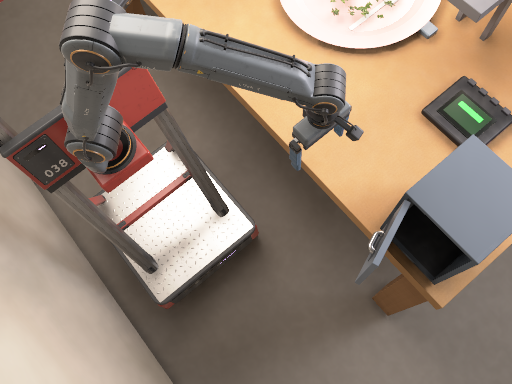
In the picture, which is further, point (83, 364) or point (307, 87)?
point (83, 364)

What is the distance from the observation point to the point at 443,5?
166.8cm

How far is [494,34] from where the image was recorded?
1615mm

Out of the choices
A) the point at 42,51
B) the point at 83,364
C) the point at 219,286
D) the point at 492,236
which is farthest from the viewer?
the point at 42,51

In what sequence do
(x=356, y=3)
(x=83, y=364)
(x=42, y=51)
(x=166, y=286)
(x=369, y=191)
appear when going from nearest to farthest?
(x=83, y=364)
(x=369, y=191)
(x=356, y=3)
(x=166, y=286)
(x=42, y=51)

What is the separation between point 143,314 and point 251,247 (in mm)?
570

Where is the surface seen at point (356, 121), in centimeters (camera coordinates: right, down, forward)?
(33.2, -23.3, 154.4)

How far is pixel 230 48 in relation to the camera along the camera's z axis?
0.790 meters

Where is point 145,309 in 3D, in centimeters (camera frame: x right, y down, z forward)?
(-49.8, 53.0, 210.6)

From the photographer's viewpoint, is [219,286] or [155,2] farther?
[219,286]

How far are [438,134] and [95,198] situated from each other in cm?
125.8

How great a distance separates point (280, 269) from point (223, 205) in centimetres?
42.0

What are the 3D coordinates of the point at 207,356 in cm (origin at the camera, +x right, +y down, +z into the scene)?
(-21.0, 71.2, 202.3)

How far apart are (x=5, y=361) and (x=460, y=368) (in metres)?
1.718

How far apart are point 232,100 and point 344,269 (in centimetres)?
102.5

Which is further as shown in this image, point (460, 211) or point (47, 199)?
point (47, 199)

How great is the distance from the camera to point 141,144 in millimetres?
1276

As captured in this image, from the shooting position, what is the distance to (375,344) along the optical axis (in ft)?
6.532

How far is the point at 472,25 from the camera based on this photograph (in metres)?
1.633

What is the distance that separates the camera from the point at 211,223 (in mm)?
2017

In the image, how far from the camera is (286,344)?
2016 millimetres

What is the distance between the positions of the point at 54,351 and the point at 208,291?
0.957 metres

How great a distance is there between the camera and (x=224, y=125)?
2.380 metres
